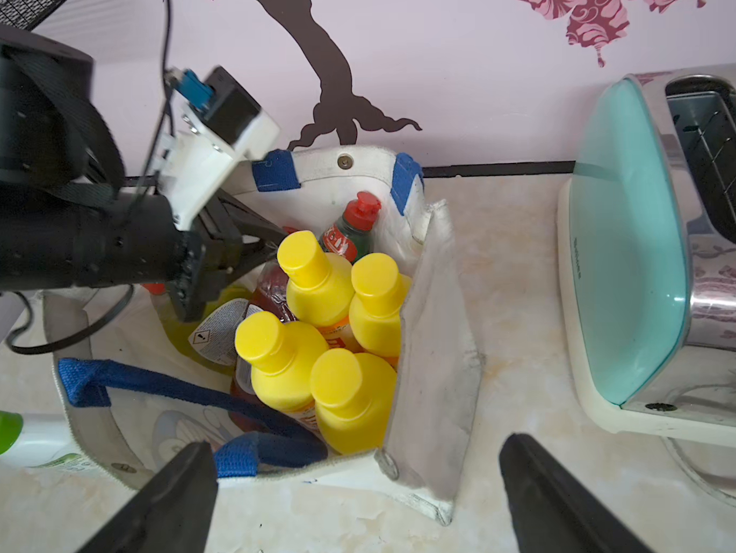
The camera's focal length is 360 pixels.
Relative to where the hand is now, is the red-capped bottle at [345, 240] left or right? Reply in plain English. With respect to the fingers, the red-capped bottle at [345, 240] is located on the left.
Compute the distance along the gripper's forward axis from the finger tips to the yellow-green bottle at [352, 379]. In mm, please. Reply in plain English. In the pointing direction, the distance still to close between the jaws and the yellow-green bottle at [352, 379] is 71 mm.
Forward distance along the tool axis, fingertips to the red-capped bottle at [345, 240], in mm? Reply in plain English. Ignoring sideways offset, the red-capped bottle at [345, 240] is ahead of the fingertips along the gripper's axis by 252 mm.
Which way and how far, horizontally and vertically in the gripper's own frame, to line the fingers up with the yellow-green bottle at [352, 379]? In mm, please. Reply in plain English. To line the gripper up with the yellow-green bottle at [352, 379] in its own frame, it should move 4 mm left and 43 mm down.
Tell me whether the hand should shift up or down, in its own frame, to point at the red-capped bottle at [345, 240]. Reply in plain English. To aim directly at the red-capped bottle at [345, 240], the end effector must shift, in its own frame, down.
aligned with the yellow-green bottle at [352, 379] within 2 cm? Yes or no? no
